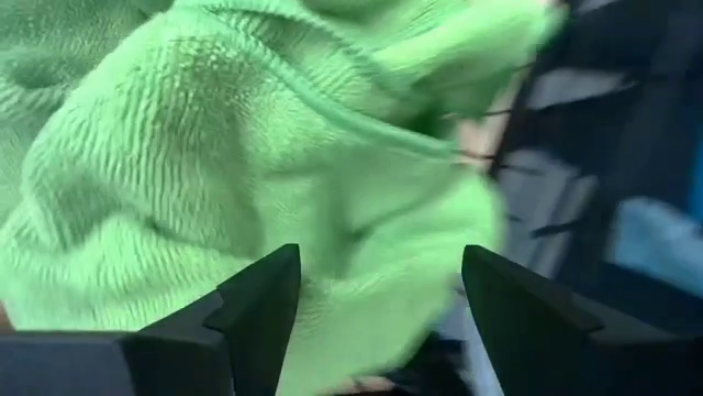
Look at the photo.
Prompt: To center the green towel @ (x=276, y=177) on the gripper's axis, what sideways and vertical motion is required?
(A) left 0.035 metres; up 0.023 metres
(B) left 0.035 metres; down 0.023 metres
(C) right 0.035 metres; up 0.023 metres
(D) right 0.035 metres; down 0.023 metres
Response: (A) left 0.035 metres; up 0.023 metres

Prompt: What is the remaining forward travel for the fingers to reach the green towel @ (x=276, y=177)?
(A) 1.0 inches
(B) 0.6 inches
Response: (B) 0.6 inches

